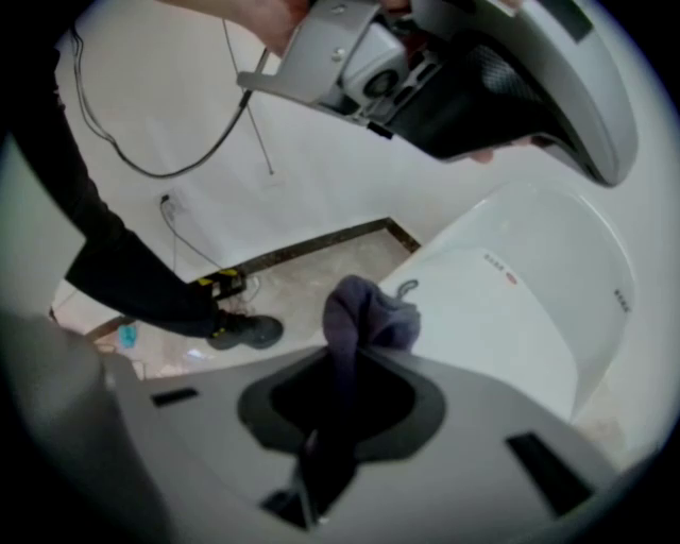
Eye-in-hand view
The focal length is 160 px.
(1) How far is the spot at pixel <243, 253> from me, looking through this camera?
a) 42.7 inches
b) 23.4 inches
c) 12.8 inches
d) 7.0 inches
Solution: b)
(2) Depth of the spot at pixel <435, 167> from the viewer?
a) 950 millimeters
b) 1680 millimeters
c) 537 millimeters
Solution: c)
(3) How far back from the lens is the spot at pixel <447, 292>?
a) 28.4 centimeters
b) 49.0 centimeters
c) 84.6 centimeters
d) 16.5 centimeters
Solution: d)
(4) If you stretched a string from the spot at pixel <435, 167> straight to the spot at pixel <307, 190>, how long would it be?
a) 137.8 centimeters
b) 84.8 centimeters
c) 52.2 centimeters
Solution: c)
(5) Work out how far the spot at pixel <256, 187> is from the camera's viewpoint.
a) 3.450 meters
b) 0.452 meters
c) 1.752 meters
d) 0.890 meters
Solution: b)
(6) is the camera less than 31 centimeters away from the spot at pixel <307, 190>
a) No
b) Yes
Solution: a)
